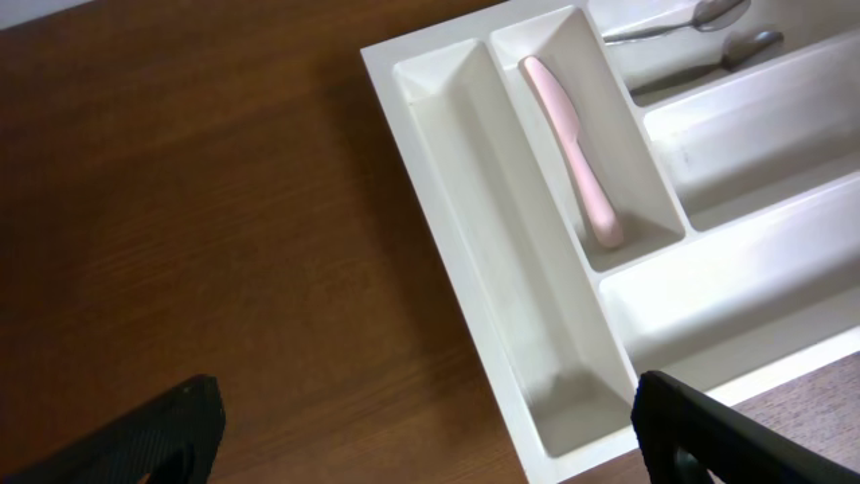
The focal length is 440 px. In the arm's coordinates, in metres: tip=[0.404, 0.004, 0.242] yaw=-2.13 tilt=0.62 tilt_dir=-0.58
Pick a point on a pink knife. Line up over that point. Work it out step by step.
Pink knife: pixel (554, 98)
Where the gripper would land: (424, 339)
Offset right in the picture: about 0.107 m
Offset up in the picture: about 0.202 m
Picture right, in the arm's axes = (cos(yaw), sin(yaw)) = (cos(-2.13), sin(-2.13)) = (-0.531, -0.848)
Picture up, in the arm's axes = (-sin(yaw), cos(yaw)) = (0.848, -0.531)
Move = offset right * picture right + offset up * picture up = 0.107 * (-0.531, -0.848) + 0.202 * (0.848, -0.531) = (0.114, -0.198) m
Goal = tip + move = (0.404, 0.004) + (0.114, -0.198) = (0.518, -0.194) m
Length of the move = sqrt(0.114^2 + (-0.198)^2) = 0.228 m
Already lined up (within 0.02 m)? 0.228 >= 0.02, so no
